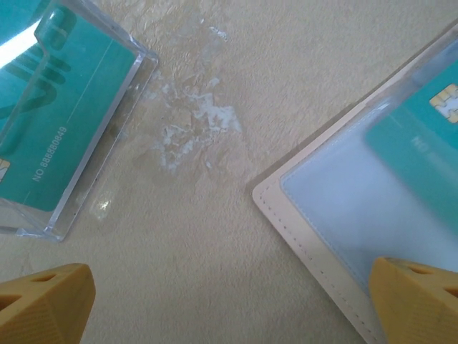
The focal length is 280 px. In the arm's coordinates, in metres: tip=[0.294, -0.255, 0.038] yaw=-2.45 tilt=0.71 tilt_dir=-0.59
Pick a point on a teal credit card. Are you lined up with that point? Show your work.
Teal credit card: pixel (64, 69)
Where the gripper would land if lowered straight down: (241, 264)
Gap right in the picture ≈ -0.075 m
Gap up in the picture ≈ 0.084 m
Picture right, in the arm's axes = (cos(yaw), sin(yaw)) = (cos(-2.45), sin(-2.45)) = (-0.770, -0.638)
Picture up, in the arm's axes = (-sin(yaw), cos(yaw)) = (0.638, -0.770)
Move = gap right × picture right + gap up × picture up = -0.075 × (-0.770, -0.638) + 0.084 × (0.638, -0.770) = (0.111, -0.017) m
Target = tip + move = (0.294, -0.255) + (0.111, -0.017) = (0.405, -0.272) m
Distance to move = √(0.111² + (-0.017)²) = 0.112 m
Lined up (within 0.02 m)? 0.112 ≥ 0.02, so no
